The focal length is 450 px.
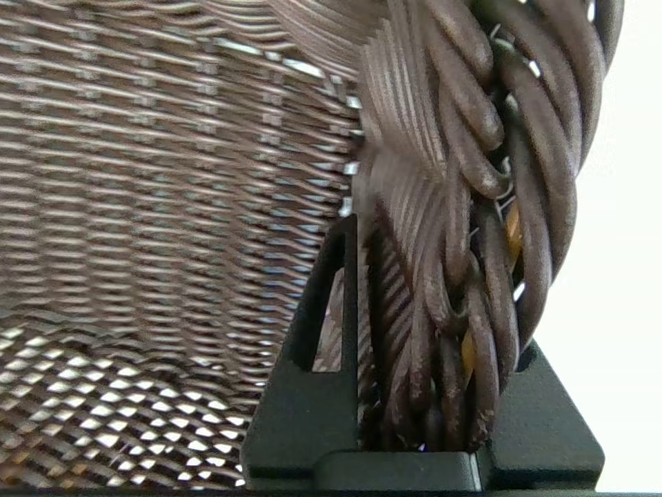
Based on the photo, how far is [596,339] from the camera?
0.726 ft

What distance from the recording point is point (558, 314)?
220 mm

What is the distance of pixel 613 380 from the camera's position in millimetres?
229

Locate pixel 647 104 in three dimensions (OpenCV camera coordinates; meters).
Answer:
(0.130, -0.059, 0.175)

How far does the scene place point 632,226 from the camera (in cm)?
19.5

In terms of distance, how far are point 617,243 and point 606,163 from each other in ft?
0.129

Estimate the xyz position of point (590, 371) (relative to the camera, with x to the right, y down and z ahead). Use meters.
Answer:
(0.138, 0.066, 0.229)

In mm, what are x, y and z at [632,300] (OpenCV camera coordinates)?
(147, 25, 209)

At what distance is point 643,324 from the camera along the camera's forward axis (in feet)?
0.698

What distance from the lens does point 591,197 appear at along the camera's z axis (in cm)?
19.4

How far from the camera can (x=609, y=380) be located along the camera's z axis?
0.229 m

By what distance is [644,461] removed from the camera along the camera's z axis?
24.5 centimetres

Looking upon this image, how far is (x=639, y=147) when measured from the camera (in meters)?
0.182
